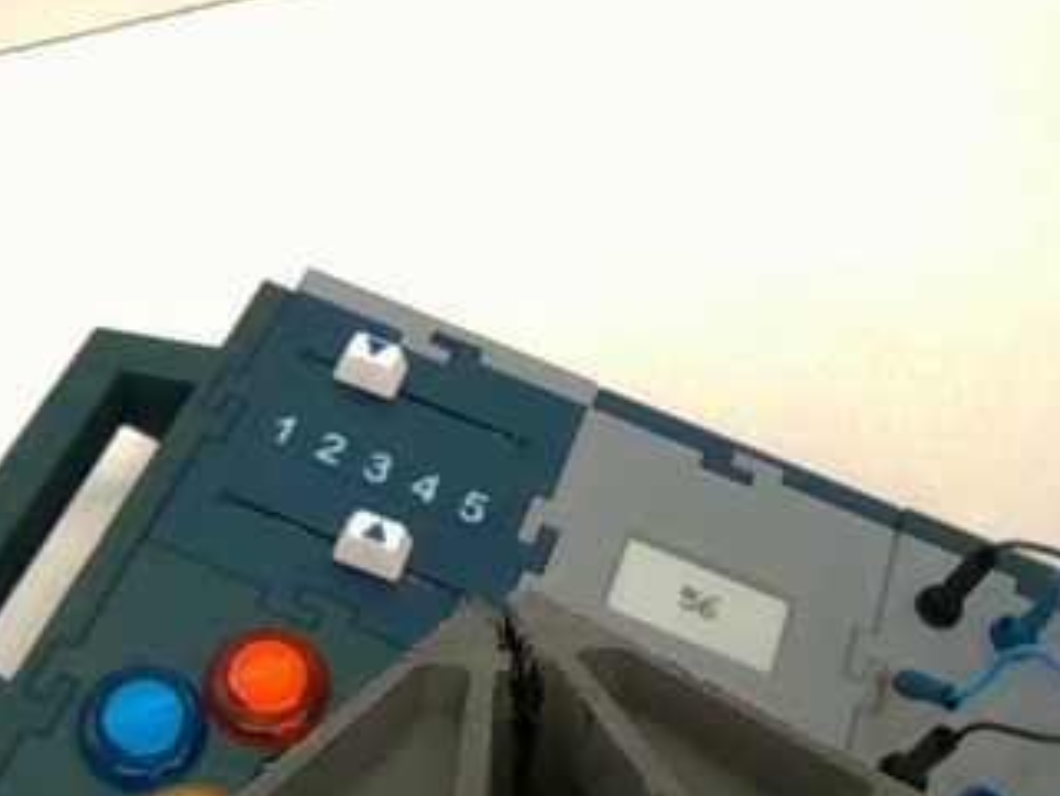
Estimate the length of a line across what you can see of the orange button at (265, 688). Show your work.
Physical span ≈ 3.0 cm
Opposite edges: (225, 729), (309, 645)
Apparent span = √((309 - 225)² + (729 - 645)²) = 119 px
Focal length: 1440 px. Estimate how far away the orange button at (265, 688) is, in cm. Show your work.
Depth = focal length · physical span / apparent span = 1440 · 3.0 / 119 = 36.3 cm
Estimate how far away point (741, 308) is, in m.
0.59
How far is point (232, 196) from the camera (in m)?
0.58
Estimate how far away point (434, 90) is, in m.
0.64
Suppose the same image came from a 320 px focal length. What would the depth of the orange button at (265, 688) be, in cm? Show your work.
Depth = focal length · physical span / apparent span = 320 · 3.0 / 119 = 8.1 cm
